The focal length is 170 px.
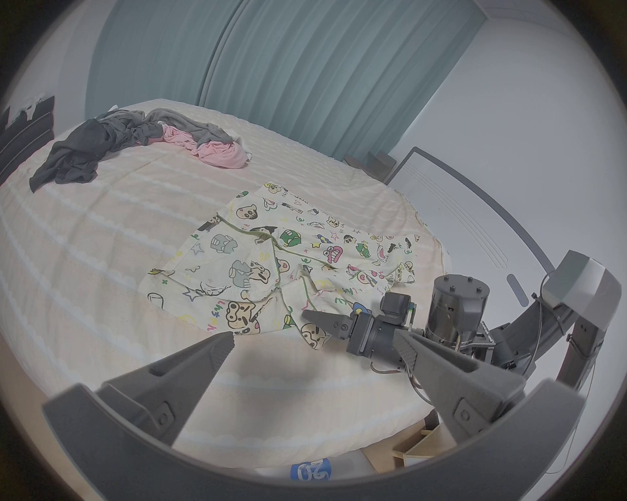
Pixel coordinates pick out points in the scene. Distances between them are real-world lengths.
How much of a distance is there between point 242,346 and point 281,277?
0.134 metres

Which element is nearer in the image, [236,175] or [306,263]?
[306,263]

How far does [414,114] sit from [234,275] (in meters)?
1.913

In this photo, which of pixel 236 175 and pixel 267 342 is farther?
pixel 236 175

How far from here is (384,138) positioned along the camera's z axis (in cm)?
139.0

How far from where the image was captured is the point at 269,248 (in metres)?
0.313

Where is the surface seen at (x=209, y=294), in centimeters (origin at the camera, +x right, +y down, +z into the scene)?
(-14.5, 6.2, 21.2)

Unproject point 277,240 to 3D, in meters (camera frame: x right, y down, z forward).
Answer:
(-0.069, -0.018, 0.330)

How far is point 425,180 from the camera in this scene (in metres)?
0.992

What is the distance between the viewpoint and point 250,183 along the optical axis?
1.469ft

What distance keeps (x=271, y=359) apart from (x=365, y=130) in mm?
1792

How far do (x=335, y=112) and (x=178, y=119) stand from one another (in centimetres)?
123.2

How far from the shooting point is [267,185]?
46.8 centimetres

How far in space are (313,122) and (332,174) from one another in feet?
2.411

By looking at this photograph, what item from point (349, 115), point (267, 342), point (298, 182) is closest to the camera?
point (267, 342)

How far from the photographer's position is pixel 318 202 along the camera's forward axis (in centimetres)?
55.6

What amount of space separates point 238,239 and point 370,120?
5.410 ft

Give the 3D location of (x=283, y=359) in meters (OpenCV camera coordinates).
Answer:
(-0.040, 0.150, 0.206)

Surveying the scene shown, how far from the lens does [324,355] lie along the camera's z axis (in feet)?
0.773

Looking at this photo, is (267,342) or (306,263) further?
(306,263)

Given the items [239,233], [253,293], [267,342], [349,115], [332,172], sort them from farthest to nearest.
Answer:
[349,115]
[332,172]
[239,233]
[253,293]
[267,342]

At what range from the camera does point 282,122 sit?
1173mm

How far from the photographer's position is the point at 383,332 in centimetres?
17.4
